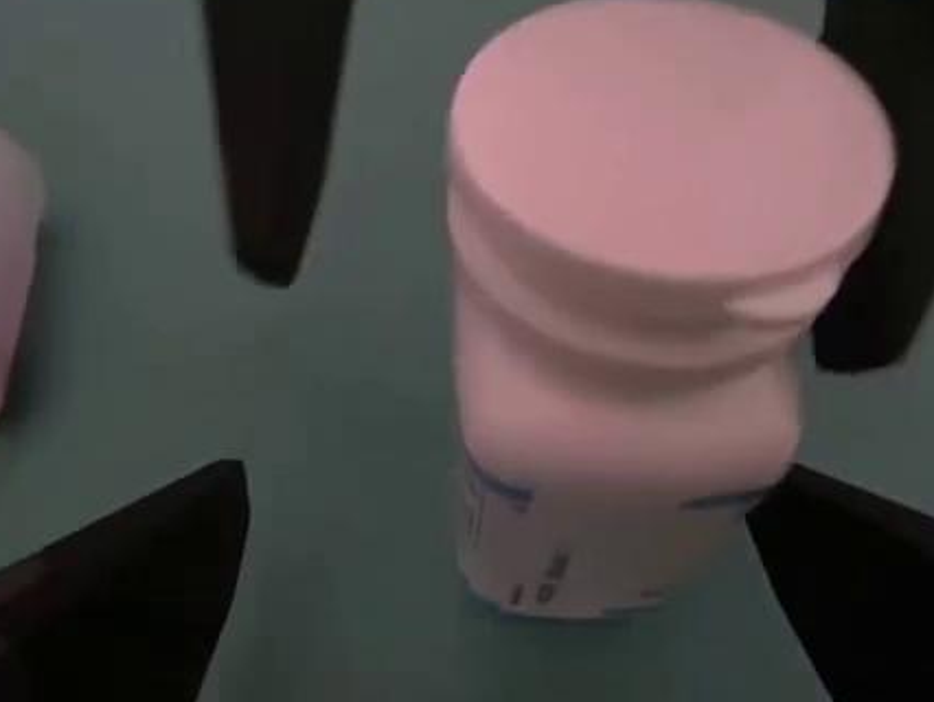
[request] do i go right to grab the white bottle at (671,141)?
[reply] Yes
